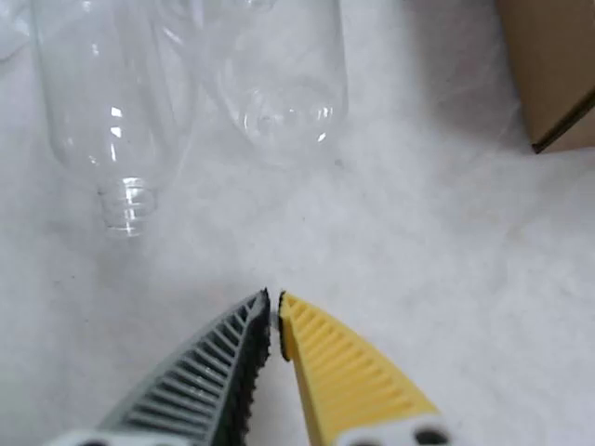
line length the uncapped bottle located at [112, 101] to the spot at [102, 118] ... 0.9 centimetres.
est. distance the box located at [558, 74] to the spot at [230, 76] ... 12.5 centimetres.
nearer to lens (the uncapped bottle located at [112, 101] / the box located at [558, 74]) ... The box.
true distance the spot at [251, 282] to the spot at [7, 397] ... 10.4 centimetres.
the spot at [251, 282] camera distance ... 16.1 centimetres.
